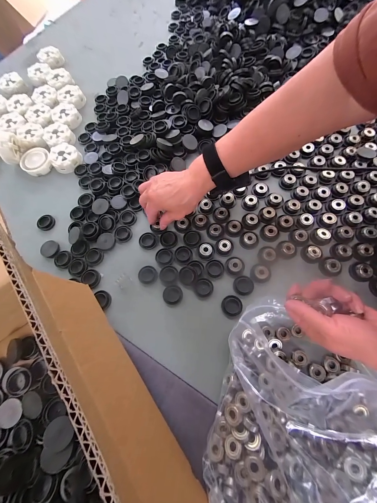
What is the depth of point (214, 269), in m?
0.334
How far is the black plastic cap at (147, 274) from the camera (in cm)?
34.1
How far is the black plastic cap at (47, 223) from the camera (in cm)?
38.9
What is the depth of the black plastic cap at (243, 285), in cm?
32.7
